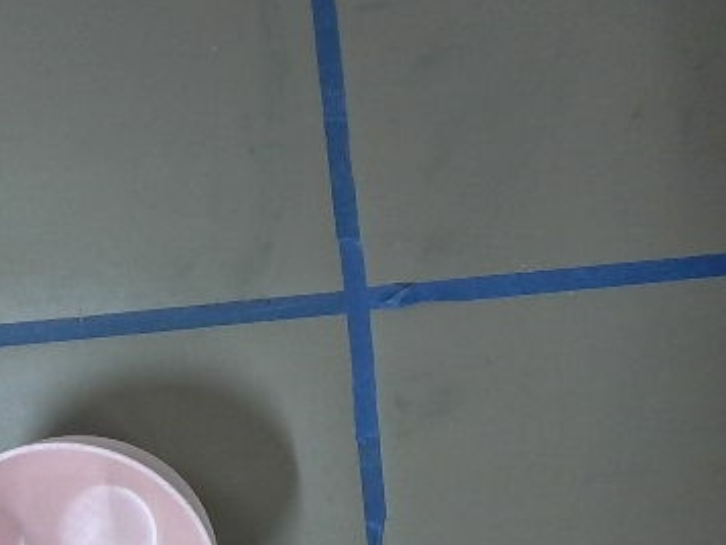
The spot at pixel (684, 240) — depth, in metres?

The camera is 0.400 metres from the spot at pixel (684, 240).

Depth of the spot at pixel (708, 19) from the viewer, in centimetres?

I'd estimate 38.7 centimetres.

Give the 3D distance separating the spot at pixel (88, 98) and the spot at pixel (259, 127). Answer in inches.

The distance is about 2.8 inches.

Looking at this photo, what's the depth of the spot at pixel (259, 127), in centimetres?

About 39.6 centimetres.

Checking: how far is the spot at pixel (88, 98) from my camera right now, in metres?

It's roughly 0.395 metres from the lens.

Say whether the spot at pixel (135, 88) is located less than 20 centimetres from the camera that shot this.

no

